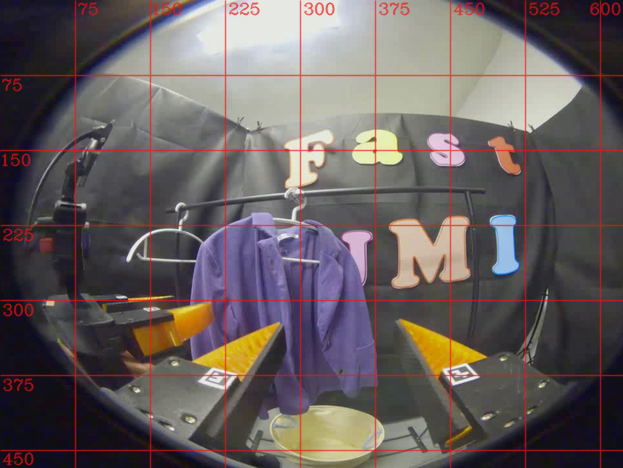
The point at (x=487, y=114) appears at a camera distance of nine hundred four millimetres.
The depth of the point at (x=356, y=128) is nine hundred forty-six millimetres.
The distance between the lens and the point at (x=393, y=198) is eight hundred one millimetres.
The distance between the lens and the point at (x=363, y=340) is four hundred eighty-seven millimetres.
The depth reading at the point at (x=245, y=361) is ninety millimetres.
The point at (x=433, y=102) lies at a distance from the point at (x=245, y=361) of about two thousand three hundred forty-six millimetres.
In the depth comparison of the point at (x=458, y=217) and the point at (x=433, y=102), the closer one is the point at (x=458, y=217).
